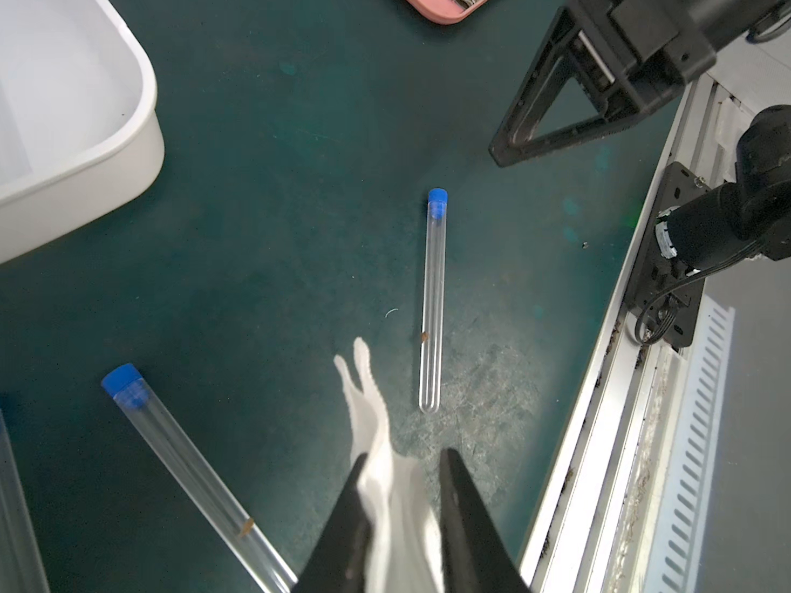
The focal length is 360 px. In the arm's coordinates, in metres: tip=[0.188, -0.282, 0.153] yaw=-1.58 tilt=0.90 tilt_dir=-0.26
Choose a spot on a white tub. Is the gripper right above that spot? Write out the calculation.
White tub: at (65, 204)
Where the gripper would land: (408, 476)
Offset right in the picture ~ -0.155 m
Offset up in the picture ~ 0.113 m
Picture right, in the arm's axes = (cos(yaw), sin(yaw)) = (cos(-1.58), sin(-1.58)) = (-0.009, -1.000)
Picture up, in the arm's axes = (-sin(yaw), cos(yaw)) = (1.000, -0.009)
Move = offset right * picture right + offset up * picture up = -0.155 * (-0.009, -1.000) + 0.113 * (1.000, -0.009) = (0.114, 0.154) m
Goal = tip + move = (0.188, -0.282) + (0.114, 0.154) = (0.302, -0.128) m
Distance to move = sqrt(0.114**2 + 0.154**2) = 0.192 m
Lined up (within 0.02 m)? 0.192 >= 0.02, so no
